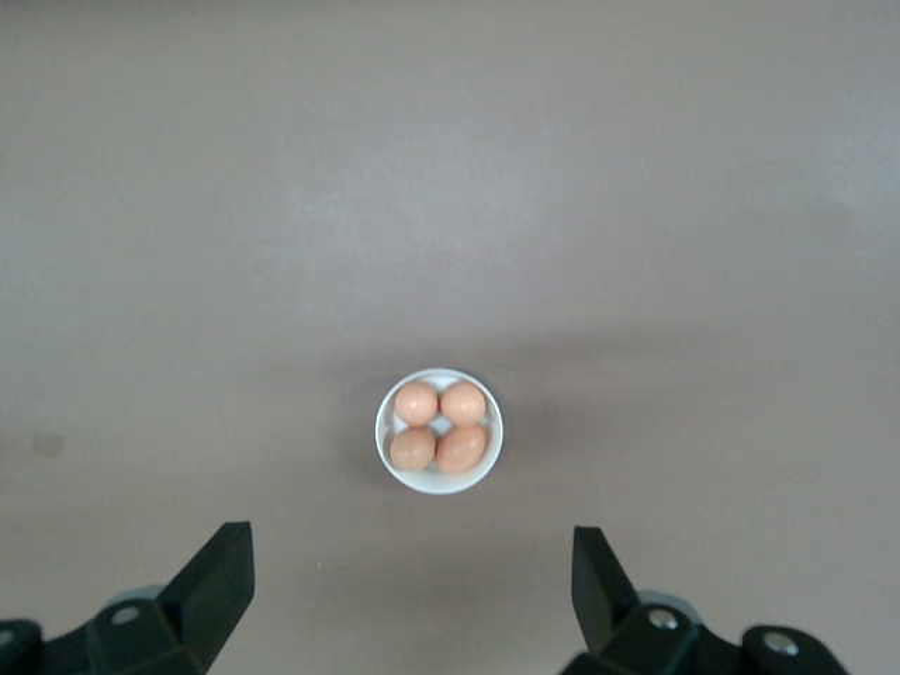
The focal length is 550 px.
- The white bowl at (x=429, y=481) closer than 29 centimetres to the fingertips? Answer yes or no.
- no
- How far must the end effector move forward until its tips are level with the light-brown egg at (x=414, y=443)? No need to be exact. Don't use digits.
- thirty-four centimetres
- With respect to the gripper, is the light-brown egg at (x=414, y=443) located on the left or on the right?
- left
